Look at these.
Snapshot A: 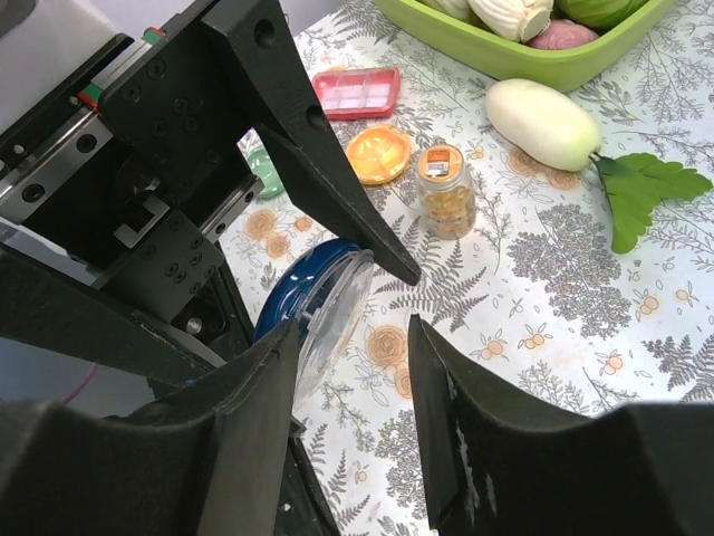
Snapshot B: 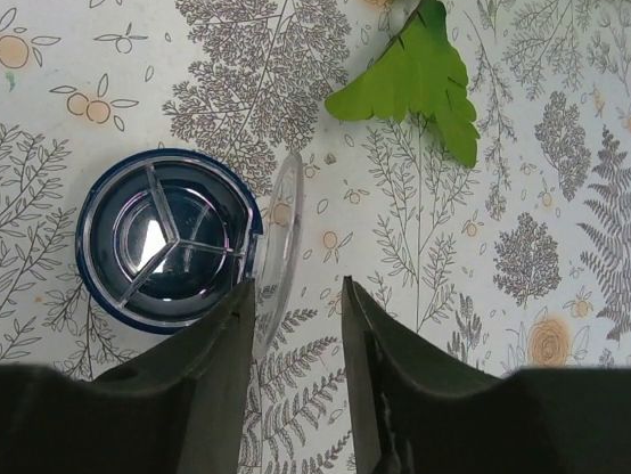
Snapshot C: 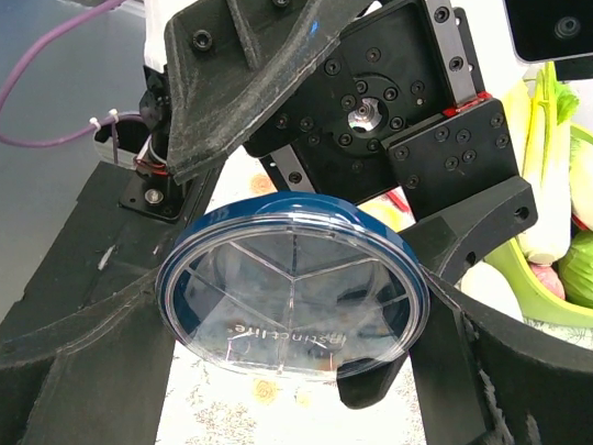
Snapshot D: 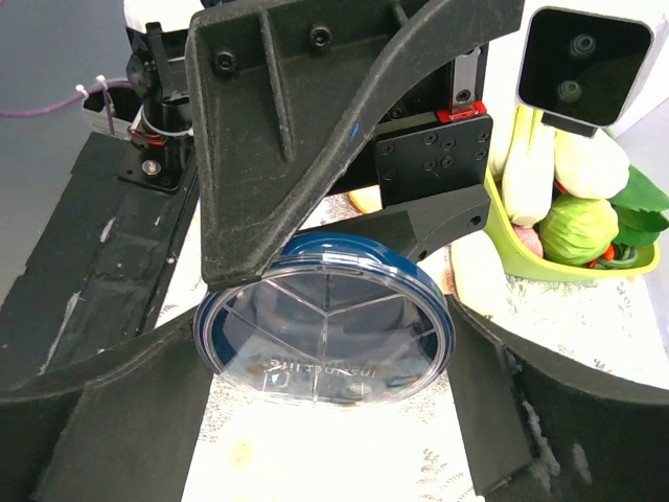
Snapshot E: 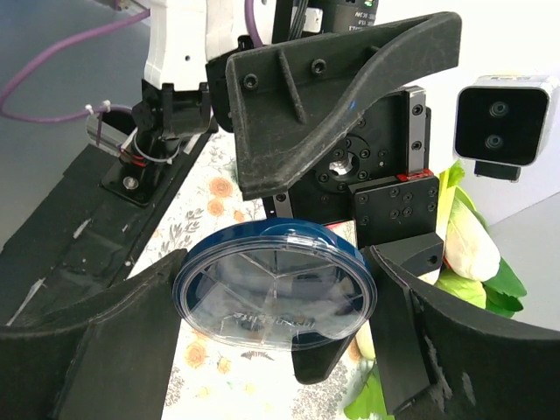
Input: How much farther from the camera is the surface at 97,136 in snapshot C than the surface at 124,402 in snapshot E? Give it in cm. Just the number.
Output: 44.7
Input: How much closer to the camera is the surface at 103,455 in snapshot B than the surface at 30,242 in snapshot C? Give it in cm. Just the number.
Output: 39.1
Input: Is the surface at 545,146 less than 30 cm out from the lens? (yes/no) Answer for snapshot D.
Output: no
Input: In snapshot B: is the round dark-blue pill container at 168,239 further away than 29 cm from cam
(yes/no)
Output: no
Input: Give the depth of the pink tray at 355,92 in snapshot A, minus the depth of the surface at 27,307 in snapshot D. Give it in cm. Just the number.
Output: 15.7
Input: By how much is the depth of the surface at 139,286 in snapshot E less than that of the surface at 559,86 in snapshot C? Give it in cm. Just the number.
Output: 47.7
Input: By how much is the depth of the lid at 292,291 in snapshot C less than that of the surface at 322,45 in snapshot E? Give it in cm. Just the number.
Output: 3.2
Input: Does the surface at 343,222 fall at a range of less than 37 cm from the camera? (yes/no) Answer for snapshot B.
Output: yes
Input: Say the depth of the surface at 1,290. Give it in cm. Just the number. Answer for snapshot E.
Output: 35.7
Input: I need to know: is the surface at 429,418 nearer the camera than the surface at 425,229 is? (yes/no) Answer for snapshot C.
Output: yes
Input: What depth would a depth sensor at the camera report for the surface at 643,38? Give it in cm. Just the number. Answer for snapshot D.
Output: 13.8
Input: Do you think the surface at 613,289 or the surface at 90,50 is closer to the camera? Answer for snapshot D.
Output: surface at 90,50
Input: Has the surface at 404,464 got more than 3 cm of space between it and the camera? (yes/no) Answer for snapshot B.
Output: yes
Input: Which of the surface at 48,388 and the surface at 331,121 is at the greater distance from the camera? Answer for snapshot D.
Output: surface at 331,121
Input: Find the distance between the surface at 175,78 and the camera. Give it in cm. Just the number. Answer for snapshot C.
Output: 11.7
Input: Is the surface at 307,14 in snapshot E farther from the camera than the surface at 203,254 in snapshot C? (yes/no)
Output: yes
